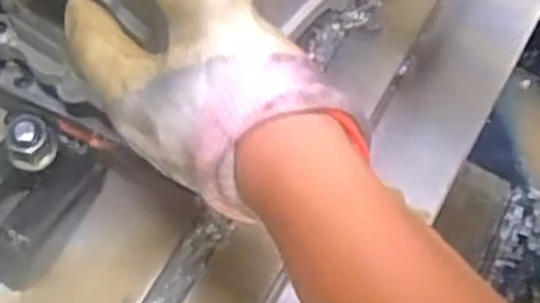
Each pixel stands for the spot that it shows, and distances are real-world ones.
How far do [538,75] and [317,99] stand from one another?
2.991 ft

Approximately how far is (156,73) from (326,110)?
7.5 cm

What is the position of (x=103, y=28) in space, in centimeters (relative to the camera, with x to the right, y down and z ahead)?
(-7.8, -5.8, 39.1)

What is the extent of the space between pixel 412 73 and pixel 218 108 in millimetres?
414

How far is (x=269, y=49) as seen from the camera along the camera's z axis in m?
0.335

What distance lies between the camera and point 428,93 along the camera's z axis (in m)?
0.714

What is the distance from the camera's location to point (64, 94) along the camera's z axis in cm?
53.0

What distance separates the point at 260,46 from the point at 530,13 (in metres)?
0.492

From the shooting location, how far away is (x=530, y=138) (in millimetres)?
1111

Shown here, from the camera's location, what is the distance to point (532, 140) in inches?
43.67

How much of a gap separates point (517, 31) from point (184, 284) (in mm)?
395

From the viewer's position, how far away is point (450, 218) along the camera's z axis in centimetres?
92.2

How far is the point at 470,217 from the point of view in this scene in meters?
0.927

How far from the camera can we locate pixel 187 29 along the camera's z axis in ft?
1.134

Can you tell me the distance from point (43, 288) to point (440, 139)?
34.4 centimetres

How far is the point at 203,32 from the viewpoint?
34.0cm

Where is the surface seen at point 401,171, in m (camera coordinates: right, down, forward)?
(0.106, 0.016, 0.679)

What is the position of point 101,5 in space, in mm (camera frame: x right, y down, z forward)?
(-84, -72, 412)
